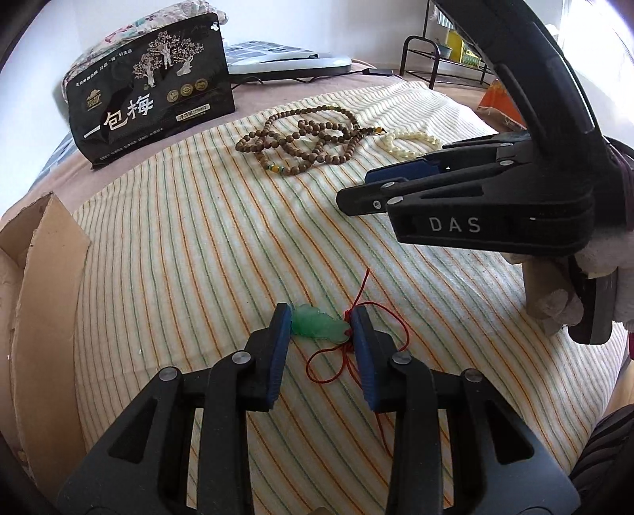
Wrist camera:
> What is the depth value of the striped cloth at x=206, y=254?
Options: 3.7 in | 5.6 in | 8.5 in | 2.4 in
5.6 in
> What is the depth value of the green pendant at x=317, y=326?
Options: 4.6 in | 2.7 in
4.6 in
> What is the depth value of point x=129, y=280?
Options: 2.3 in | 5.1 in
5.1 in
